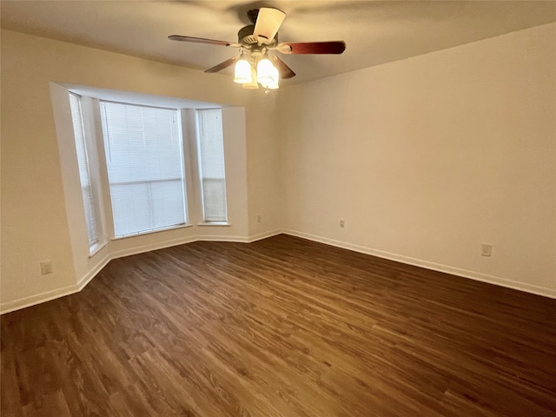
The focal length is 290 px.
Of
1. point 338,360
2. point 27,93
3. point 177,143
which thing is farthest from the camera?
point 177,143

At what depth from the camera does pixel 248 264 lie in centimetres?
371

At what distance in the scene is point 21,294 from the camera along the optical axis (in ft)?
8.82

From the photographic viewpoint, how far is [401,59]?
3.35 metres

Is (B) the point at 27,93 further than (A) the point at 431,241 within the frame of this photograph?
No

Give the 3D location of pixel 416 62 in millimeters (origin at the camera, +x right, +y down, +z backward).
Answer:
(1560, -1648, -3252)

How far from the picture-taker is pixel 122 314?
2547mm

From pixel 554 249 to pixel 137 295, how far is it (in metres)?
4.02

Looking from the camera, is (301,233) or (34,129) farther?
(301,233)

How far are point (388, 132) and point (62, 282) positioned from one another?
158 inches

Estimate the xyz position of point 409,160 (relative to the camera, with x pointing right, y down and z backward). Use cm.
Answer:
(158, -58, -348)

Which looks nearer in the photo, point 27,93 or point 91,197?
point 27,93

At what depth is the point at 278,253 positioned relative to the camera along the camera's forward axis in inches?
163

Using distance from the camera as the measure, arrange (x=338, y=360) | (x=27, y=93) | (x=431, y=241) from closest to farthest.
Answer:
(x=338, y=360)
(x=27, y=93)
(x=431, y=241)

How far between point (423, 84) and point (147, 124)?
3.61 metres

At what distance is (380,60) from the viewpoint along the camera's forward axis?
11.1ft

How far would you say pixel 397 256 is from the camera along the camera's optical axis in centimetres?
375

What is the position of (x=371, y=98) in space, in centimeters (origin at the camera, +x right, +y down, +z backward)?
(119, -140, -369)

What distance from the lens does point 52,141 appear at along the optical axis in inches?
107

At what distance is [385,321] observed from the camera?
94.4 inches

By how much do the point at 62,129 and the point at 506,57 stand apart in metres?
4.32

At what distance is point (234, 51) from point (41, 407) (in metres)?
3.22

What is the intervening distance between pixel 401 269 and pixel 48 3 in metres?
4.06
